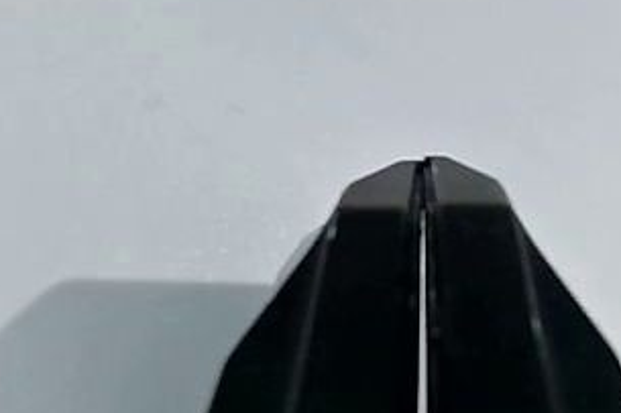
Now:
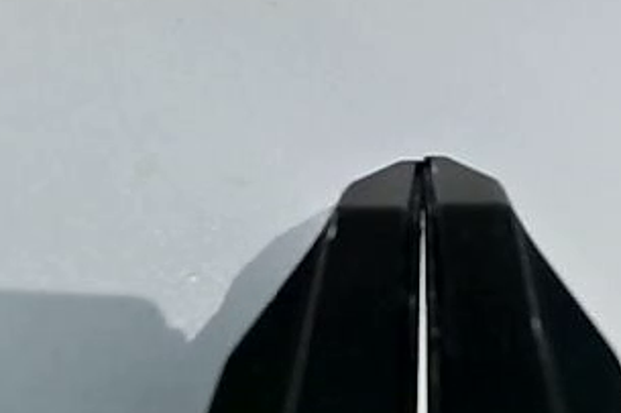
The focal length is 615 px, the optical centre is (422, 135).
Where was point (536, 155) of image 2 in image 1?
[534, 66]
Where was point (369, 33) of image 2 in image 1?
out of view
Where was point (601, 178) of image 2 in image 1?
[605, 83]
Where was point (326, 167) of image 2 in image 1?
[320, 91]
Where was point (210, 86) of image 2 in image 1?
[206, 25]
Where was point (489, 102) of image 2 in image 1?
[484, 19]
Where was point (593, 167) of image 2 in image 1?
[596, 74]
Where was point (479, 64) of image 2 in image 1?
out of view
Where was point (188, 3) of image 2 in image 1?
out of view
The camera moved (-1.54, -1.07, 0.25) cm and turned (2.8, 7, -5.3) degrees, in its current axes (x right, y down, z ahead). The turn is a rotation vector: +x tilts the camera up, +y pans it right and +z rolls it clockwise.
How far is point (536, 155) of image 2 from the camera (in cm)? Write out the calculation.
In image 1: (534, 66)
Lens distortion: small
Corrected for the turn = (534, 66) rotated by (-2.8, -7, 5.3) degrees = (462, 104)
Parallax in x = 462 − 536 = -74 px
Pixels from centre = 462 − 422 = 40 px
Depth = (focal length × move right − pixels from centre × move ahead) ÷ parallax = (615 × (-1.54) − 40 × 0.25) ÷ (-74) = (-947.1 − 10) ÷ (-74) = -957.1 ÷ (-74) = 12.9 cm
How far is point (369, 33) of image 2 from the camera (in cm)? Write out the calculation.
In image 1: out of view, so can't triangulate
Depth by eye ≈ 12.8 cm
